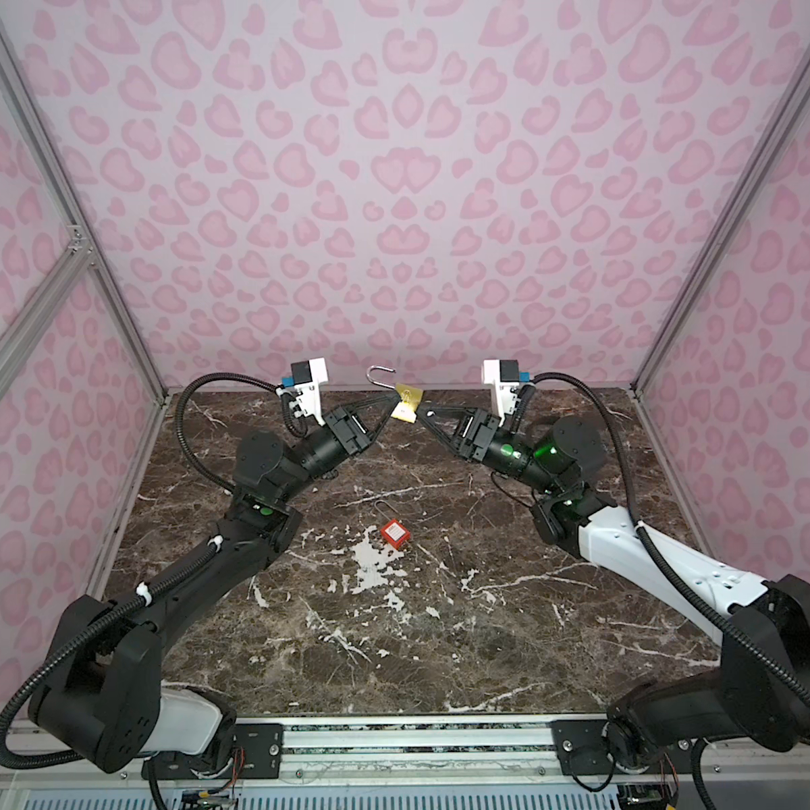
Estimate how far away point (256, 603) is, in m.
0.896
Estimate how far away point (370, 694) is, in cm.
80.3
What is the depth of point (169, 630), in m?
0.466
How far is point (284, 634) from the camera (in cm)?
86.4
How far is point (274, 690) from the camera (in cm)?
80.6
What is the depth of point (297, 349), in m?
1.175
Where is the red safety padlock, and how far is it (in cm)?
(394, 532), 96.0 cm
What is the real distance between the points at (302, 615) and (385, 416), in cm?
43.1
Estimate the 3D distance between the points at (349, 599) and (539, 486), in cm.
42.2
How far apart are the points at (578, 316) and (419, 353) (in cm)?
35.9
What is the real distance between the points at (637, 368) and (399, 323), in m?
0.606
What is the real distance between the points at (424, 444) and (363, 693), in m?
0.519
